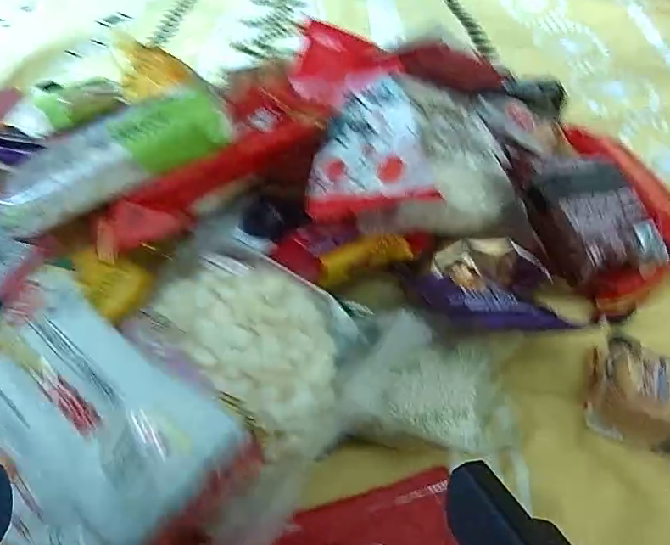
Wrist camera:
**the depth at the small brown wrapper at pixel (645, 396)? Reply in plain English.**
Roughly 18.4 cm from the viewpoint.

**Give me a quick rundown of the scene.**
A messy pile of packaged snacks and clear bags of dry food sits on a yellowish patterned cloth. The packaging is mostly red, white, brown and purple, and the image is motion-blurred. Dark gripper tips show at the bottom edge.

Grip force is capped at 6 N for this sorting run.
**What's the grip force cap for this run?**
6 N

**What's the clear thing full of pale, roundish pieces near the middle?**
A clear plastic bag of food

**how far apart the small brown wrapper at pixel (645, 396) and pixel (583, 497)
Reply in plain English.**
approx 4.9 cm

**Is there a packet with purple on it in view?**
Yes, there's a shiny purple and gold one right of centre.

